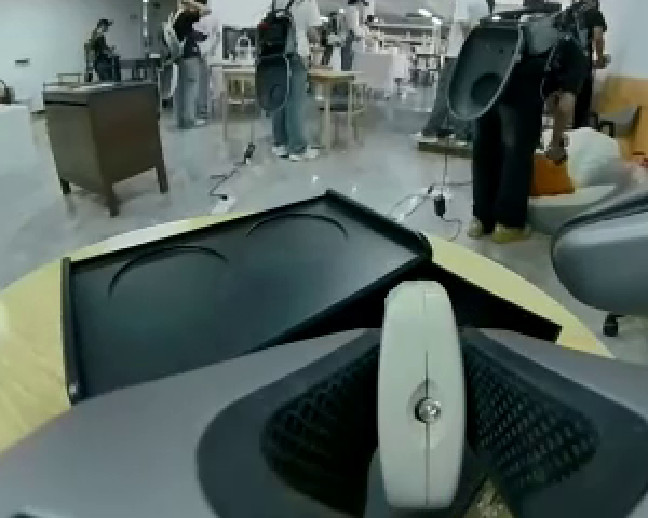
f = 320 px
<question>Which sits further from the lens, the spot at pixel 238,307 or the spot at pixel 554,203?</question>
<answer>The spot at pixel 554,203</answer>
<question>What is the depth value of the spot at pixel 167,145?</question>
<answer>3.28 metres</answer>
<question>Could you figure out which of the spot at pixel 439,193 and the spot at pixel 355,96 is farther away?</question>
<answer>The spot at pixel 355,96</answer>
